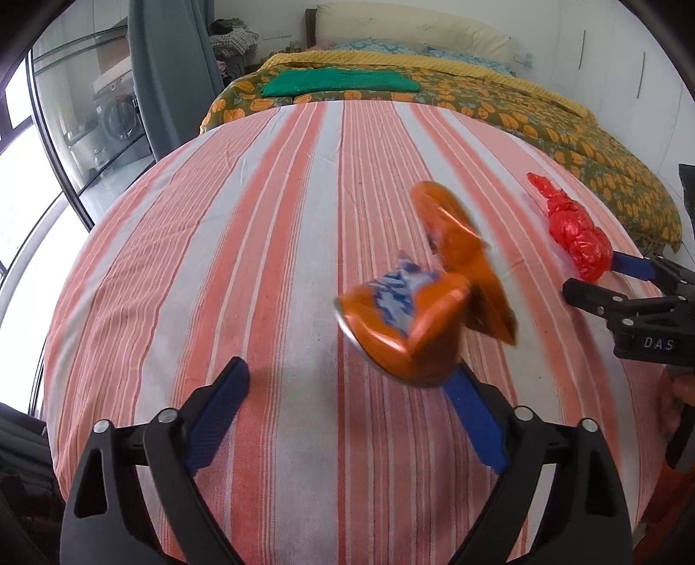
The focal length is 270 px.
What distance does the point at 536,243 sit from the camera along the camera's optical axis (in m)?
0.168

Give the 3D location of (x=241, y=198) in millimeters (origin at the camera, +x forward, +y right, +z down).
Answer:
(199, -88, -77)

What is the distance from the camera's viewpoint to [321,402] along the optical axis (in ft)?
0.349

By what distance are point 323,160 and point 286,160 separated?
38mm

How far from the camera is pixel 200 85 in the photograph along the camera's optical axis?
3.675ft

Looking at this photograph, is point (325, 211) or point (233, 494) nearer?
point (233, 494)

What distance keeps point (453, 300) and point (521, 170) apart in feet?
0.972

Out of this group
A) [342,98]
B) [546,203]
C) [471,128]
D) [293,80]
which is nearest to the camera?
[546,203]

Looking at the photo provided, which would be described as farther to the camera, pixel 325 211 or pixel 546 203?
pixel 546 203

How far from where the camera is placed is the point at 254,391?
0.357 feet

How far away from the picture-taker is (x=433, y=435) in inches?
3.79

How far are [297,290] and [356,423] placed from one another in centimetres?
7.6

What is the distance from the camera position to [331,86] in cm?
42.2

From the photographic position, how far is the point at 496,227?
0.176 m

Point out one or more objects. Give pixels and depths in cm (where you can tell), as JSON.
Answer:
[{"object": "pillow", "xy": [413, 31]}, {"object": "striped cloth", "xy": [260, 217], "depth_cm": 18.2}, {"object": "folded green towel", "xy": [339, 82], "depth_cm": 44.7}, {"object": "bag", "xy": [573, 234], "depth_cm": 14.5}, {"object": "crushed orange soda can", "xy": [403, 326], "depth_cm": 6.8}, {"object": "floral blanket", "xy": [542, 121], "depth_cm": 42.2}]

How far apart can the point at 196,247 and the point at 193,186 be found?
0.103 metres

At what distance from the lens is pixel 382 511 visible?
77 mm

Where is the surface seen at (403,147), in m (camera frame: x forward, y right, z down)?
(0.258, 0.062, -0.158)
